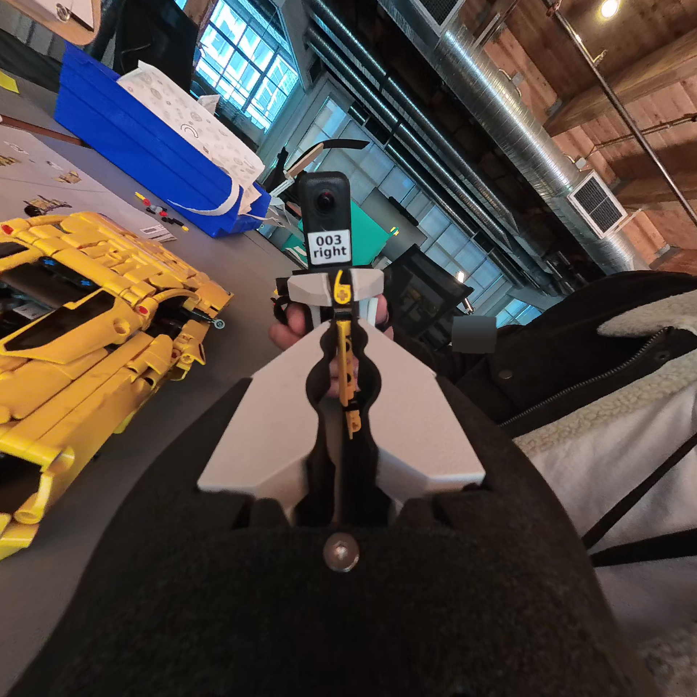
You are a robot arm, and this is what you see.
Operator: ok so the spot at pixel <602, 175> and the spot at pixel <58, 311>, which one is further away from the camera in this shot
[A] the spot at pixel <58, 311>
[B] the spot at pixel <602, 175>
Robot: B
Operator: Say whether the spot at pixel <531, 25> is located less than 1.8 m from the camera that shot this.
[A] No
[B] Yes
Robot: A
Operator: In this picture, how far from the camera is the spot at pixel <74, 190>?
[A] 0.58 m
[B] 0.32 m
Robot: B
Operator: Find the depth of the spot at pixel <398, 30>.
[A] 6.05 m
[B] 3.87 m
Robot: B
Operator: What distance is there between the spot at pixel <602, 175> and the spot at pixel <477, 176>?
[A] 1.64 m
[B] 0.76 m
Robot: A
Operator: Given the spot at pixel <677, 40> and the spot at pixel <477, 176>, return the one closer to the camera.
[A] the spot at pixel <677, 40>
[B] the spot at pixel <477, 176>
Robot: A
